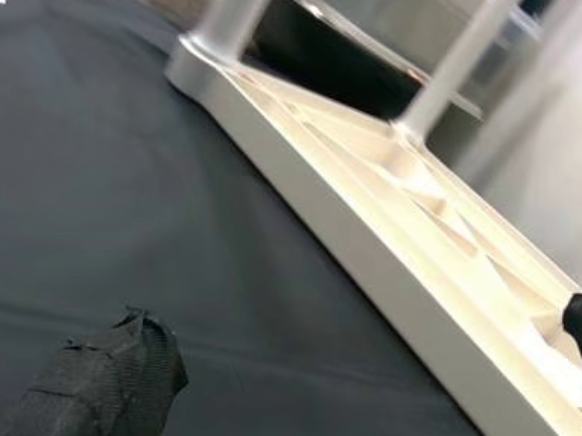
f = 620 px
[request] Please tell me the depth of point <231, 120> as seen from the camera.
[reply] 50.6 cm
[request] how far away is point <287, 199> from the camera in this shot
[reply] 46.1 cm
[request] Along the viewing direction, how far away is point <67, 12>?
[reply] 54.5 cm
[request] Please compute the straight-line distance between point <231, 120> and point <67, 12>.
[reply] 17.2 cm
[request] How far is point <359, 236> beyond point <225, 304> as seen from the camera?
[reply] 10.8 cm
